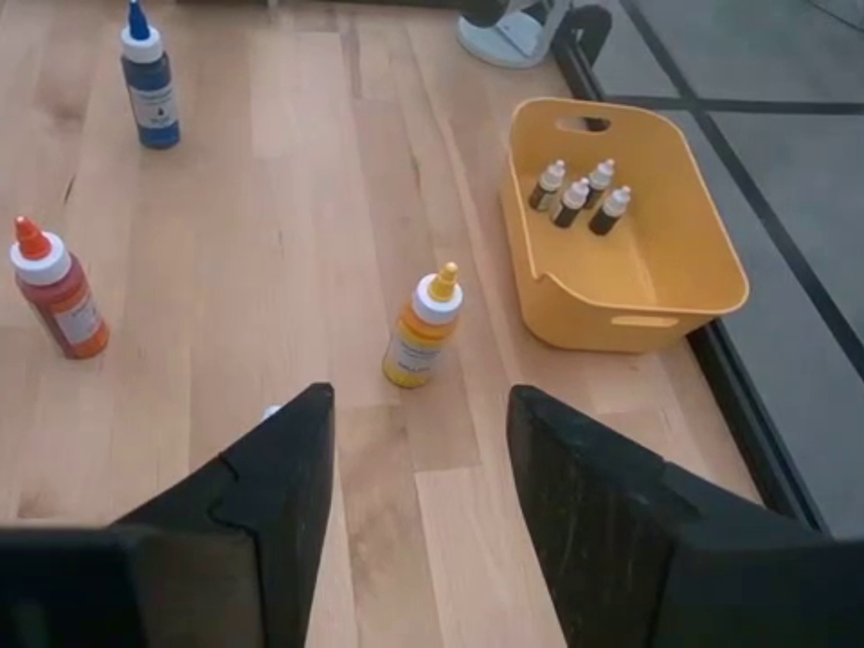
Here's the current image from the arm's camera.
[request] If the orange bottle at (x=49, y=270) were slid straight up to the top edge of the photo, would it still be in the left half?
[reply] yes
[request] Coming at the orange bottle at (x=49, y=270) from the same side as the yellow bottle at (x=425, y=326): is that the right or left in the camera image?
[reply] right
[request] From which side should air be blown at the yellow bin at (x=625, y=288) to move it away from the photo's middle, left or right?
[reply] left
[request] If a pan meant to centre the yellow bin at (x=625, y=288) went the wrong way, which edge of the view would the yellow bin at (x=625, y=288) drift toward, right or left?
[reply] right
